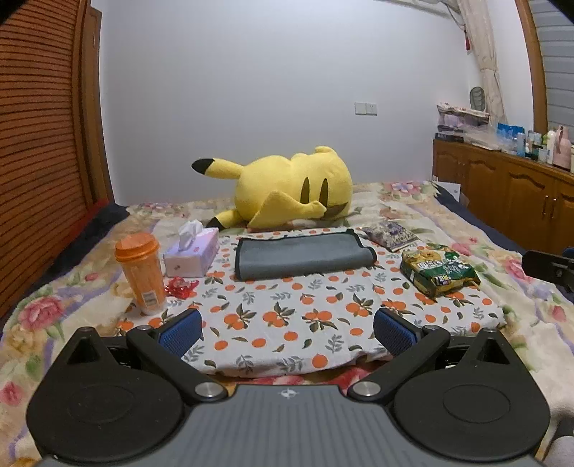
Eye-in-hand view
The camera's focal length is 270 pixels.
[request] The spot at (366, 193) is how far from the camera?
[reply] around 113.4 centimetres
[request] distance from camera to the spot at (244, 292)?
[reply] around 50.0 centimetres
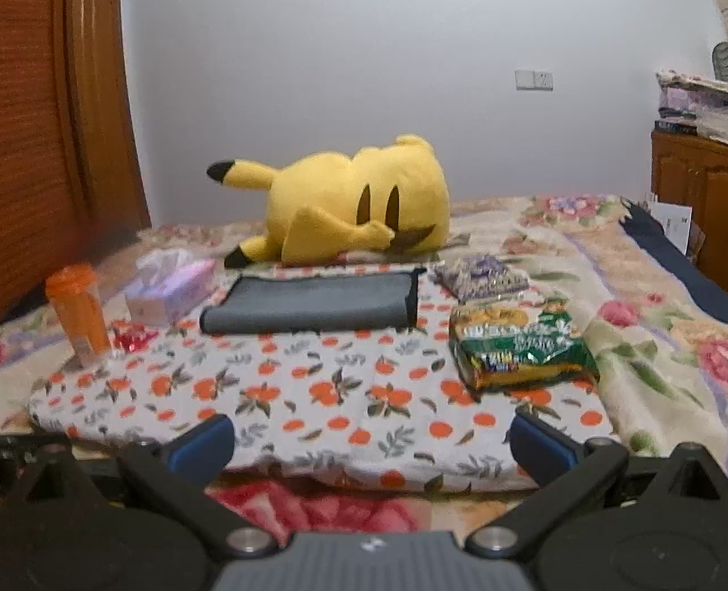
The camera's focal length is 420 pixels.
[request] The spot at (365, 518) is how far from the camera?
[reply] around 30.7 centimetres
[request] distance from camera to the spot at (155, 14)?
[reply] around 163.5 centimetres
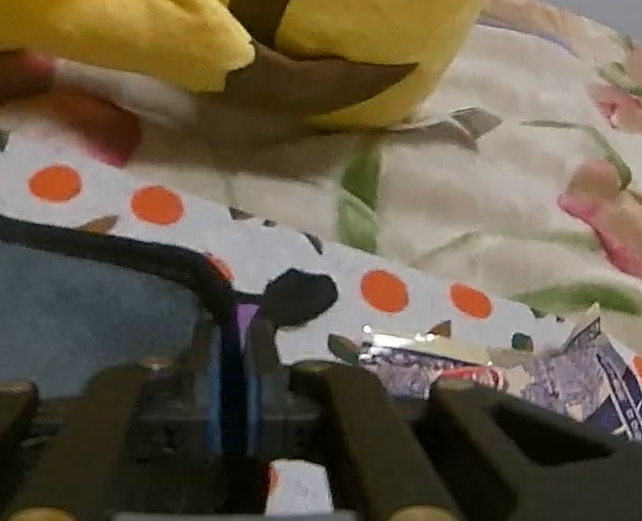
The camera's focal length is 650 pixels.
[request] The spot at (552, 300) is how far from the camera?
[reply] around 31.9 centimetres
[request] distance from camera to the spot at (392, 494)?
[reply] around 6.6 centimetres
